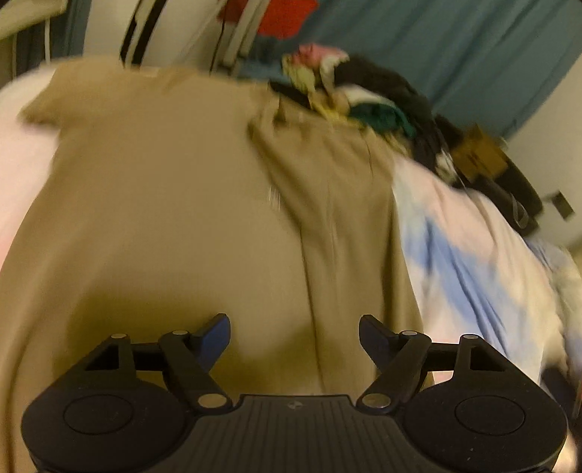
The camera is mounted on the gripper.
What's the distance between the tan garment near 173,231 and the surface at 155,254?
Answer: Somewhere around 0.8 in.
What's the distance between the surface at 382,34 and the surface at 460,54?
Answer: Somewhere around 18.6 in.
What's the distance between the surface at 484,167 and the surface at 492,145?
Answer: Somewhere around 5.6 in.
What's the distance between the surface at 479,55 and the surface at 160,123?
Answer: Somewhere around 66.1 in.
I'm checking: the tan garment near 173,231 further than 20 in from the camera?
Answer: no
